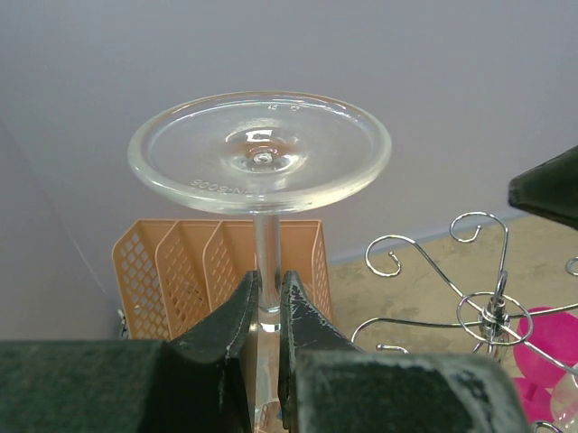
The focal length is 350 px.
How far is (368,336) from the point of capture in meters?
0.664

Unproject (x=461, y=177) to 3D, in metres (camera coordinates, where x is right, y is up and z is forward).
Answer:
(0.394, 0.100, 0.822)

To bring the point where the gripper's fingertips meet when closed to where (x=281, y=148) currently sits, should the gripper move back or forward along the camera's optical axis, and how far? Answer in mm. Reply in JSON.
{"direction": "back", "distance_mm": 49}

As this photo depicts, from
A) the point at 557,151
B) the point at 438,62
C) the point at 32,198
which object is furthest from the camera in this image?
the point at 557,151

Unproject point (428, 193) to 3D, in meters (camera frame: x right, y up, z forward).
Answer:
(0.319, 0.062, 0.828)

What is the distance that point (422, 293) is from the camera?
73.2 centimetres

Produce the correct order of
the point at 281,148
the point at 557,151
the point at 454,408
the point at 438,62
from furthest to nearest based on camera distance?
the point at 557,151 > the point at 438,62 > the point at 281,148 > the point at 454,408

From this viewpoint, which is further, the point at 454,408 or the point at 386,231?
the point at 386,231

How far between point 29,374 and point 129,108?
0.656m

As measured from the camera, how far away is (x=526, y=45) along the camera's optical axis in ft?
2.237

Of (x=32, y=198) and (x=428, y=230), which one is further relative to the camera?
(x=428, y=230)

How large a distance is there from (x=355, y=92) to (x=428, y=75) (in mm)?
150

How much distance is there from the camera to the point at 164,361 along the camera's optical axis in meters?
0.034

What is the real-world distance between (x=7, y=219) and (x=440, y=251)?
847 millimetres

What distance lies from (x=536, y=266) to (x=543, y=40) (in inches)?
18.10

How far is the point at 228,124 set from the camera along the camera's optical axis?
105 mm

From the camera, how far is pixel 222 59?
23.06 inches

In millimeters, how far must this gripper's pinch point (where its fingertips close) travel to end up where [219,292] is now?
432

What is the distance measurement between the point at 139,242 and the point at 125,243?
3.4 cm

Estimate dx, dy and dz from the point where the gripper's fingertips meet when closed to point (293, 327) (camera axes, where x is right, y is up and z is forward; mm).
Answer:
(8, -2, -62)

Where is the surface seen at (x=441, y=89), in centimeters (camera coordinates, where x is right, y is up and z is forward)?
(29.5, 26.0, 69.7)

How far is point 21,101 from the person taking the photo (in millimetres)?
560

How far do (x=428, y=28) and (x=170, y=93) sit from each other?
1.554ft

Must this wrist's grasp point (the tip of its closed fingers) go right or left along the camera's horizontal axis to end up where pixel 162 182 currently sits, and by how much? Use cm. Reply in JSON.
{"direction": "left", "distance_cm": 2.3}

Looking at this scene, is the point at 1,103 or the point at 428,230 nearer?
the point at 1,103

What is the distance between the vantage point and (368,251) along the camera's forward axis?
76.0cm

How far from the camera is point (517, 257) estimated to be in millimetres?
775
